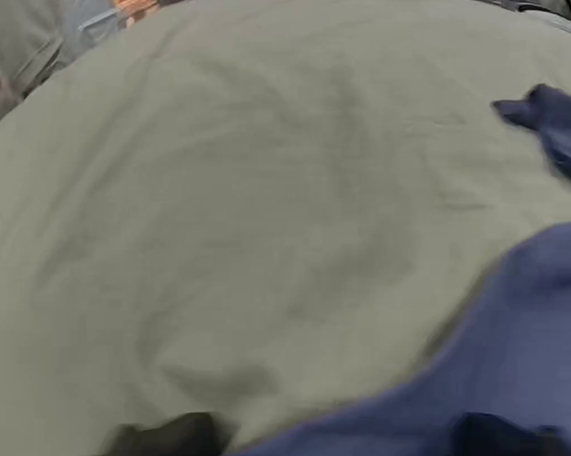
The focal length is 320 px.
1. Looking at this photo, is the spot at pixel (427,2) or the spot at pixel (435,13) farther from where the picture was taken?
the spot at pixel (427,2)
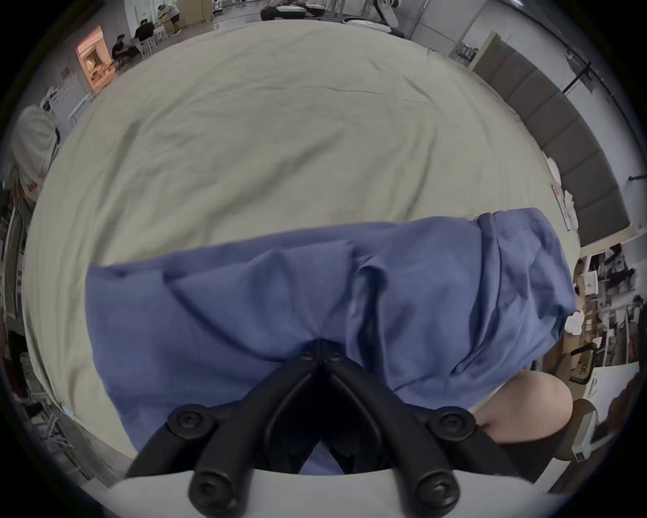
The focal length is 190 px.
2. Looking at this photo, is the spot at pixel (415,124) or the spot at pixel (218,277) farther from where the picture was taken?
the spot at pixel (415,124)
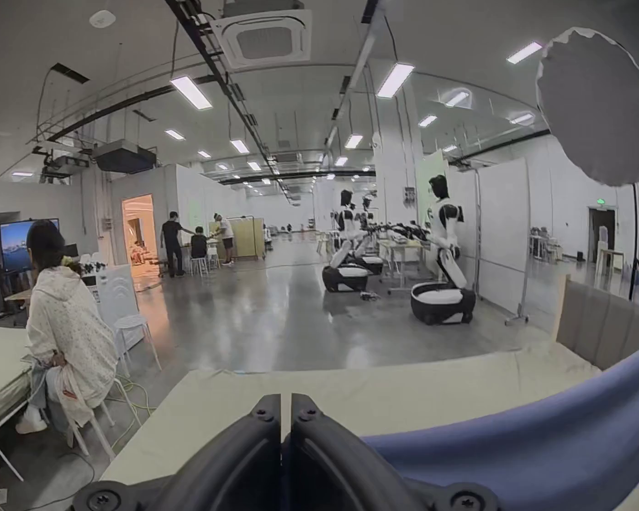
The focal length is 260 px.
3. Looking at this photo, is the spot at pixel (386,324) or the spot at pixel (114,137) farther from where the picture was taken?
the spot at pixel (114,137)
